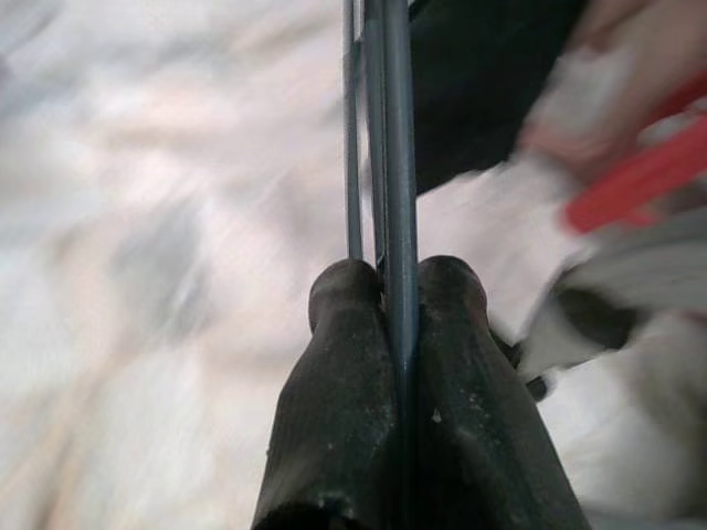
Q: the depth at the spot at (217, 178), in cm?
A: 84.4 centimetres.
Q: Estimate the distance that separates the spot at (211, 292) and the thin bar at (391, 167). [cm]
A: 74.6 centimetres.
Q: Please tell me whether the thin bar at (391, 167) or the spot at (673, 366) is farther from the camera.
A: The spot at (673, 366).
